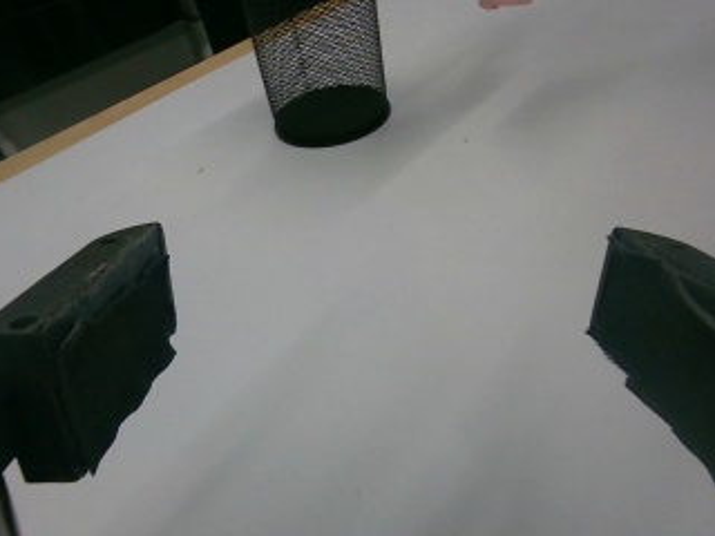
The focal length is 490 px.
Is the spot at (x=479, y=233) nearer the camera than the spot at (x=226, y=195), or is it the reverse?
The spot at (x=479, y=233).
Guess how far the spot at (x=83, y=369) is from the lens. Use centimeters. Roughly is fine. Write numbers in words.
Seven centimetres.
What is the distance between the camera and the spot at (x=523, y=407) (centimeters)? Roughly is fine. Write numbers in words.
Seventeen centimetres.
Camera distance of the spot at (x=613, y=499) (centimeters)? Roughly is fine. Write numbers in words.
Fourteen centimetres.
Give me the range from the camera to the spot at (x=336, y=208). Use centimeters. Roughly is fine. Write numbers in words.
Twenty-seven centimetres.
